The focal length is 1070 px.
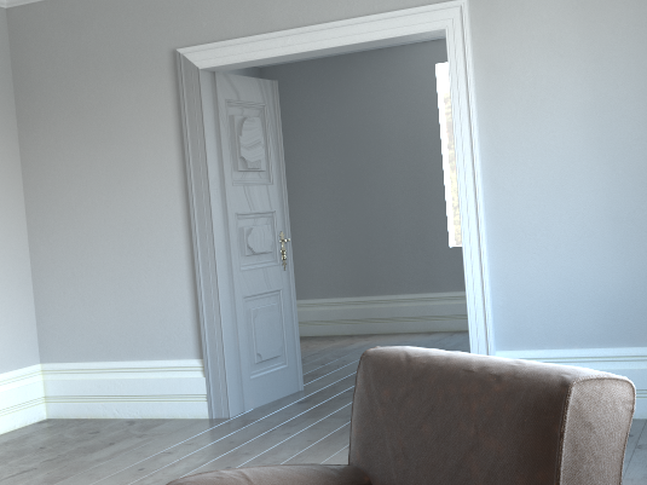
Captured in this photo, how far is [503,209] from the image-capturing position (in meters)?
5.72

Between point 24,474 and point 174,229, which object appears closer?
point 24,474

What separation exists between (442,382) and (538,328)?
3391 mm

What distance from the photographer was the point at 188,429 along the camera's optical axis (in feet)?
19.8

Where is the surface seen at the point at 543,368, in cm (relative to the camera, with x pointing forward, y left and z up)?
(221, -44, -25)

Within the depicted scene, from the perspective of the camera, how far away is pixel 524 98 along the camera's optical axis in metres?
5.66

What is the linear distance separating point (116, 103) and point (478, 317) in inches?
99.7

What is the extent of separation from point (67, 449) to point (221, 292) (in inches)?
51.4

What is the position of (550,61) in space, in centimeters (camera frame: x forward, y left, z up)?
(561, -114, 92)

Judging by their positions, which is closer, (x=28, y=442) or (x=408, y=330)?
(x=28, y=442)

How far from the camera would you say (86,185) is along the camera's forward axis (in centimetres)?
661

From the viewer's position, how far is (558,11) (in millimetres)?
5578

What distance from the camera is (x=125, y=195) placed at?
6518mm

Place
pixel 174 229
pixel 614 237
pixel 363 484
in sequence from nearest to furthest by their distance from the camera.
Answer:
pixel 363 484, pixel 614 237, pixel 174 229

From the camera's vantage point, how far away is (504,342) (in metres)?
5.75

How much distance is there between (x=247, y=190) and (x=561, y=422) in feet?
15.6

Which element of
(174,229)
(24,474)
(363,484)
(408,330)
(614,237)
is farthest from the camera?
(408,330)

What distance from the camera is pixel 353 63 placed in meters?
10.2

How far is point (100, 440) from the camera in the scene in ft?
19.3

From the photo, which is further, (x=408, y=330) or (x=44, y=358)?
(x=408, y=330)

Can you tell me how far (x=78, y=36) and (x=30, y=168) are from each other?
89cm

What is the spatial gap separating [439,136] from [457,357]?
7.62 m

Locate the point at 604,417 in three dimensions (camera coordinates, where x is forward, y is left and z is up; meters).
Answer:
(2.12, -0.54, -0.34)
